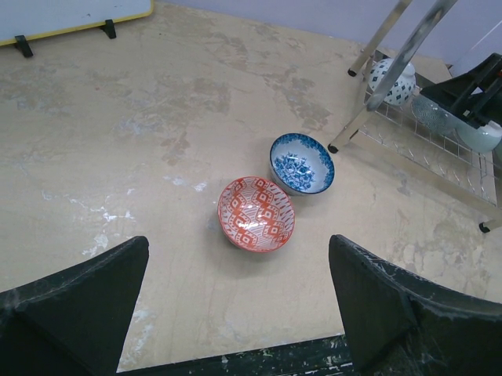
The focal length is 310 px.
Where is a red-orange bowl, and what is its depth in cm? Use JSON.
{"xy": [255, 209], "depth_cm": 49.5}
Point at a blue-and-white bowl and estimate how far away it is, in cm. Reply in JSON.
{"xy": [302, 166], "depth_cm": 56.4}
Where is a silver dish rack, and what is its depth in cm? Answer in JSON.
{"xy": [386, 129], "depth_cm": 70.8}
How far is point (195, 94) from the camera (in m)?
0.579
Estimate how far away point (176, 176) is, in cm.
49.4
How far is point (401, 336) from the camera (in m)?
0.073
